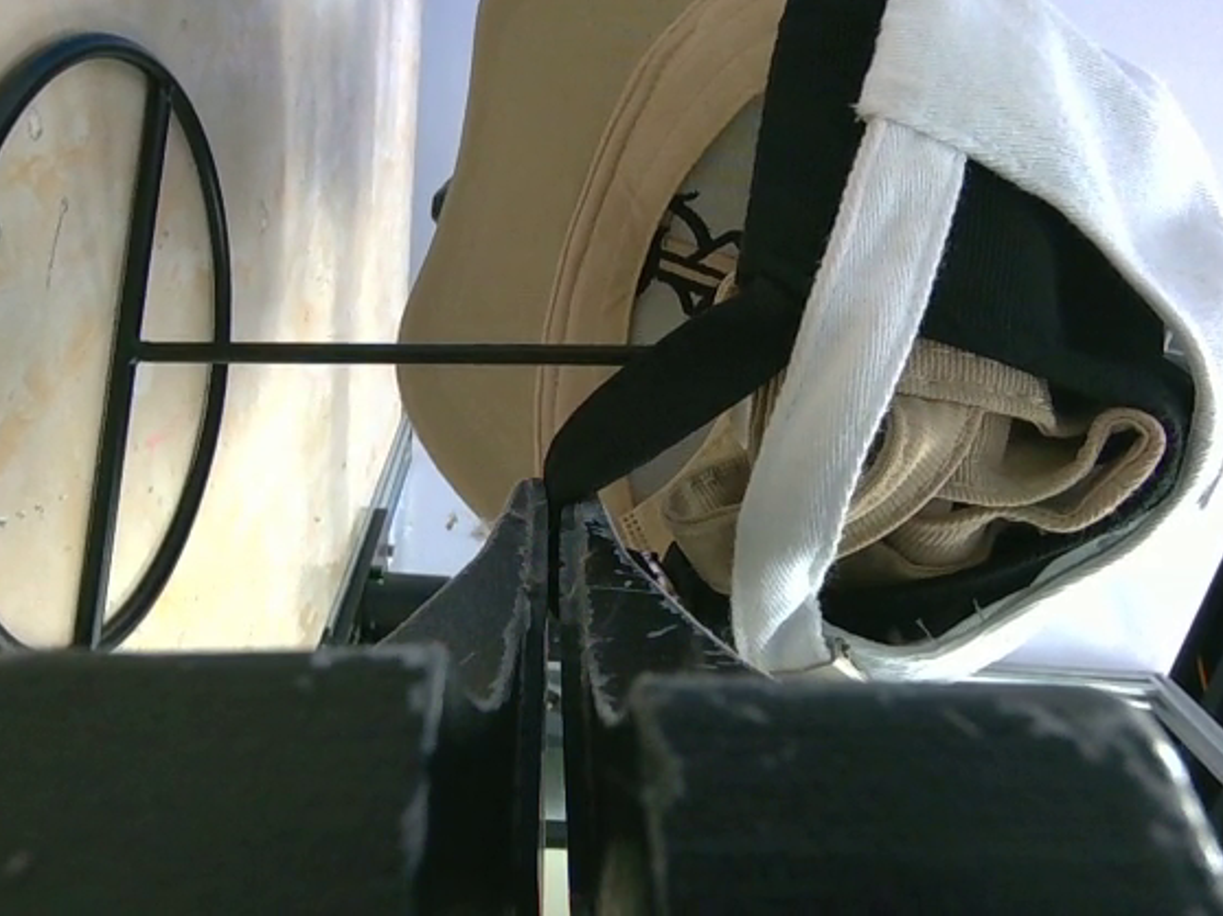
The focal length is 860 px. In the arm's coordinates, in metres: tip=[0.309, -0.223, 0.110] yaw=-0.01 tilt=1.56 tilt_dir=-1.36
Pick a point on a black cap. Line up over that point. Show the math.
Black cap: at (1046, 281)
Where the gripper would land: (557, 501)
Gap right in the image: about 0.033 m
Gap up in the image: about -0.026 m (as if seen from straight overhead; perspective puts the point's pixel above the landing spot)
Image right, in the arm's axes = (cos(yaw), sin(yaw)) = (cos(-0.01), sin(-0.01)) = (1.000, -0.010)
Image up, in the arm's axes = (-sin(yaw), cos(yaw)) = (0.010, 1.000)
Move = gap right * image right + gap up * image up = 0.033 * (1.000, -0.010) + (-0.026) * (0.010, 1.000) = (0.033, -0.026) m
Goal = tip + move = (0.309, -0.223) + (0.033, -0.026) = (0.342, -0.249) m
Distance to move = sqrt(0.033^2 + (-0.026)^2) = 0.042 m
Lined up before moving (within 0.02 m)? 0.042 >= 0.02, so no
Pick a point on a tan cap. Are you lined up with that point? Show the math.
Tan cap: at (520, 193)
Where the gripper would land: (557, 501)
Gap right in the image: about -0.002 m
Gap up in the image: about -0.132 m (as if seen from straight overhead; perspective puts the point's pixel above the landing spot)
Image right, in the arm's axes = (cos(yaw), sin(yaw)) = (cos(-0.01), sin(-0.01)) = (1.000, -0.010)
Image up, in the arm's axes = (-sin(yaw), cos(yaw)) = (0.010, 1.000)
Move = gap right * image right + gap up * image up = -0.002 * (1.000, -0.010) + (-0.132) * (0.010, 1.000) = (-0.003, -0.132) m
Goal = tip + move = (0.309, -0.223) + (-0.003, -0.132) = (0.306, -0.355) m
Distance to move = sqrt((-0.003)^2 + (-0.132)^2) = 0.132 m
Lined up (within 0.02 m)? 0.132 >= 0.02, so no
